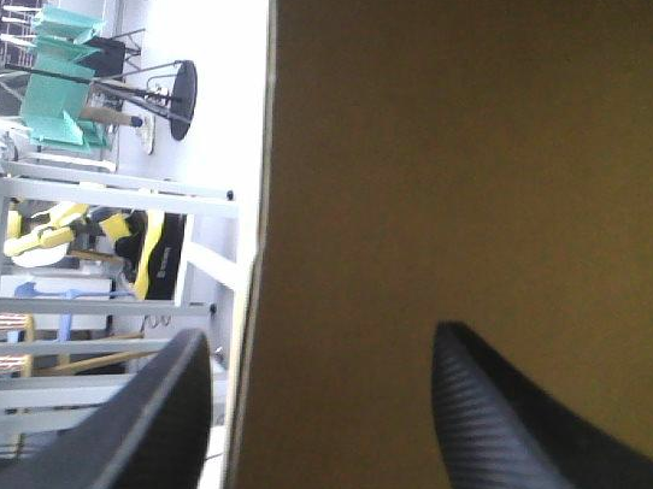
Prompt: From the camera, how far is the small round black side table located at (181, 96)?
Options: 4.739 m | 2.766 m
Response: 2.766 m

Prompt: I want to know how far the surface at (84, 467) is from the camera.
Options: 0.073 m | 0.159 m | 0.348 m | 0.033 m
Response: 0.073 m

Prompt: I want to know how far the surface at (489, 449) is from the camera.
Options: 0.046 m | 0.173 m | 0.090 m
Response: 0.090 m

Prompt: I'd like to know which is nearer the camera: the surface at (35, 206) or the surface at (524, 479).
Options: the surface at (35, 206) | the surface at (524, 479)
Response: the surface at (524, 479)

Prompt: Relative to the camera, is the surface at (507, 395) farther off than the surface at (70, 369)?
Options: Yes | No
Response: No

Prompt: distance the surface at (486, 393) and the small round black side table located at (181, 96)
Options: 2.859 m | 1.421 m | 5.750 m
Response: 2.859 m

